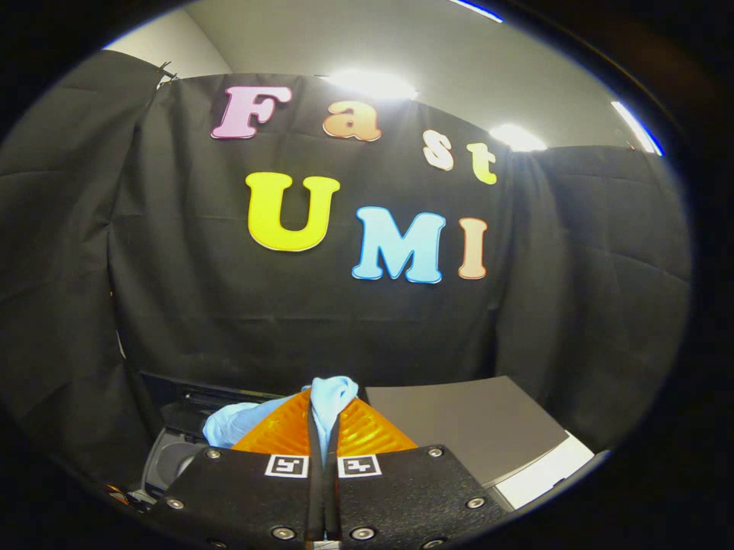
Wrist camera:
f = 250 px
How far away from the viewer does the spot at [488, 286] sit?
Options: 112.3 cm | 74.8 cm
112.3 cm
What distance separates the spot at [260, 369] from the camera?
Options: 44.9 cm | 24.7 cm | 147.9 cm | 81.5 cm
81.5 cm
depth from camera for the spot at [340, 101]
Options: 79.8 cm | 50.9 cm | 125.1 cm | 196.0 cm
79.8 cm
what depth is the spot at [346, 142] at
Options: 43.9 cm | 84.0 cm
84.0 cm
